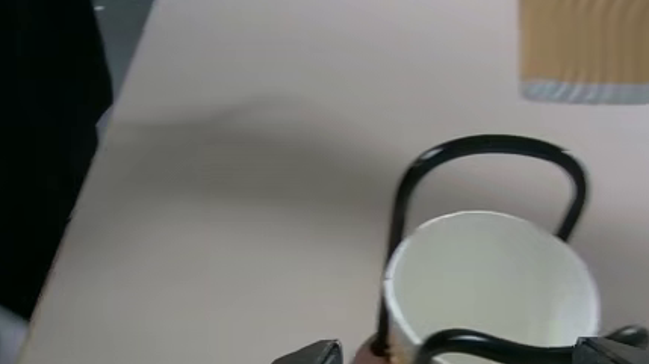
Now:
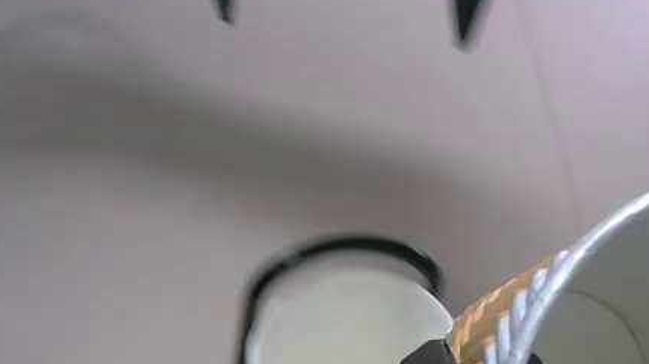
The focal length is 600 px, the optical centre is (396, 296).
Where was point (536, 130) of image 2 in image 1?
out of view
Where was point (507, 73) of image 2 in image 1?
hidden
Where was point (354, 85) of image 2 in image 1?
[468, 94]
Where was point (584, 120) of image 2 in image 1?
out of view
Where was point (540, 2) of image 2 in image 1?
hidden
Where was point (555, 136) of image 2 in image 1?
out of view
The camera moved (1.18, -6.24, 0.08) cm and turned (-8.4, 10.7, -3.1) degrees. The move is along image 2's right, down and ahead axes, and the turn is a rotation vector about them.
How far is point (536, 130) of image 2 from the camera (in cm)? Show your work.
In image 1: out of view, so can't triangulate
Estimated depth ≈ 44.3 cm
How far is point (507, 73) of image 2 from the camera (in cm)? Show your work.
In image 1: hidden, so can't triangulate
Estimated depth ≈ 46.4 cm
